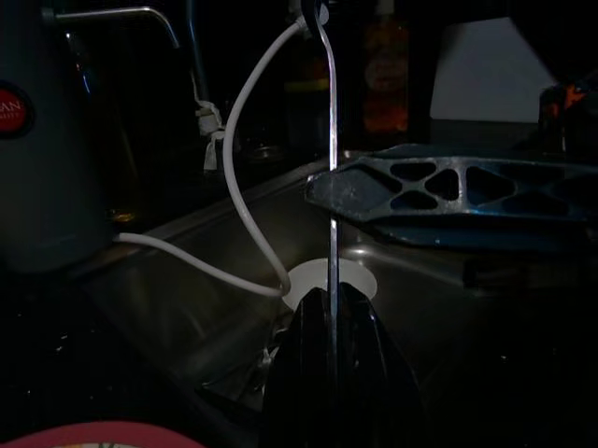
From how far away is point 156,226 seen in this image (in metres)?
0.456

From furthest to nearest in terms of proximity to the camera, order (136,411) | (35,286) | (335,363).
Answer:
(35,286)
(136,411)
(335,363)

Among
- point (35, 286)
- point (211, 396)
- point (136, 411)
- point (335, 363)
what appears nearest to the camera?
point (335, 363)

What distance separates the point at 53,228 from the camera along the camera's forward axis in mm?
359

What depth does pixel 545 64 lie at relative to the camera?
0.685 metres

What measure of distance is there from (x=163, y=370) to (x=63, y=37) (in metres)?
0.327

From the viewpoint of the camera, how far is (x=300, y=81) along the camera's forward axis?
2.149 feet

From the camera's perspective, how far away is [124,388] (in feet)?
0.765

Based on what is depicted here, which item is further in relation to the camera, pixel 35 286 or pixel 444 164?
pixel 35 286

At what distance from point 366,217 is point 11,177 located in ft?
1.198

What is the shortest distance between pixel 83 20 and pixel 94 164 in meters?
0.135

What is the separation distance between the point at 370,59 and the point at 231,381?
57.4 cm

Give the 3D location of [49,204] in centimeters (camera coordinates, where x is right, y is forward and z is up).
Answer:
(-23.9, 35.3, 1.8)

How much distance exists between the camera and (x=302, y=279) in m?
0.585

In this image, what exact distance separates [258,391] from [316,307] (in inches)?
16.79

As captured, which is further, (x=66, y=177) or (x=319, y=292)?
(x=66, y=177)

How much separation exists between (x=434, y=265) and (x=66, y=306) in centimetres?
52.9

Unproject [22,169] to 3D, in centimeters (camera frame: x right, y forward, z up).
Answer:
(-24.9, 33.2, 4.8)

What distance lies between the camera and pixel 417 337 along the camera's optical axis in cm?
52.5

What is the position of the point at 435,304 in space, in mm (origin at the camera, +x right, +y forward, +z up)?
(201, 576, -123)

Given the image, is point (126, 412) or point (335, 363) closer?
point (335, 363)

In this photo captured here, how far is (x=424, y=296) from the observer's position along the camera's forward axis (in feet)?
1.952

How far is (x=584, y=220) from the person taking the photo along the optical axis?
0.080m
